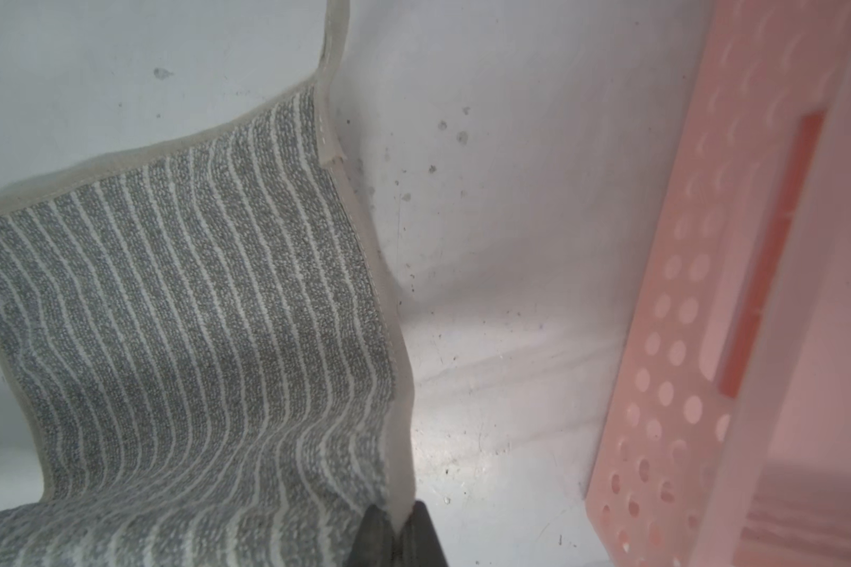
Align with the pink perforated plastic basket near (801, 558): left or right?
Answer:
right
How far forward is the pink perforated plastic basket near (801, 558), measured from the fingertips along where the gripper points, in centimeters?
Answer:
4.1
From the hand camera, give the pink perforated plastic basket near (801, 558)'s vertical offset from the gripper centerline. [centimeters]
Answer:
down by 8.0
